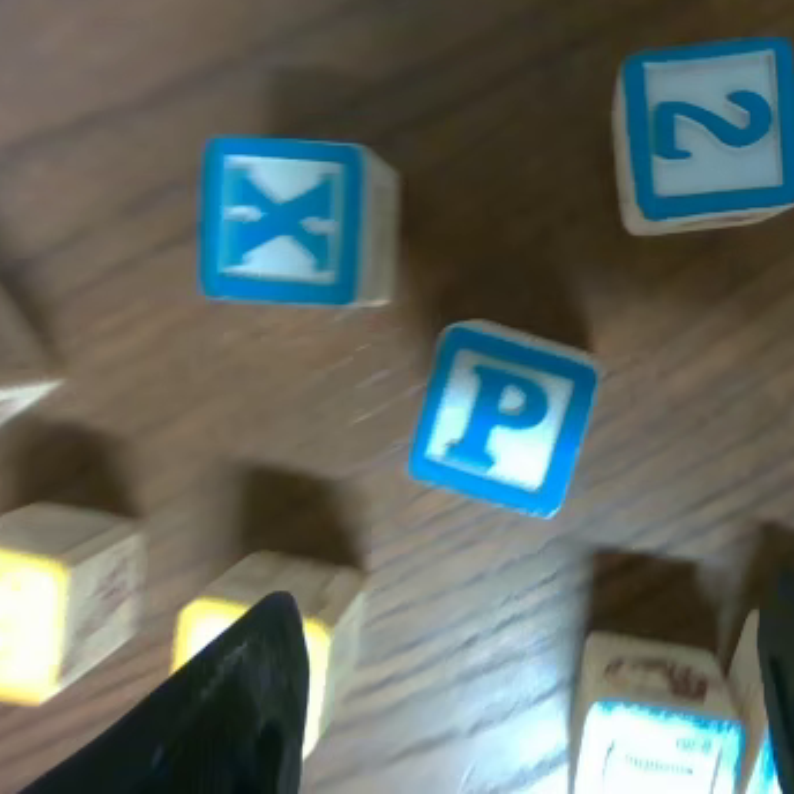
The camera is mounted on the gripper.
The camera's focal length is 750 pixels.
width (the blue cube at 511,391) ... 3.0 centimetres
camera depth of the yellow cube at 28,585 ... 15.0 centimetres
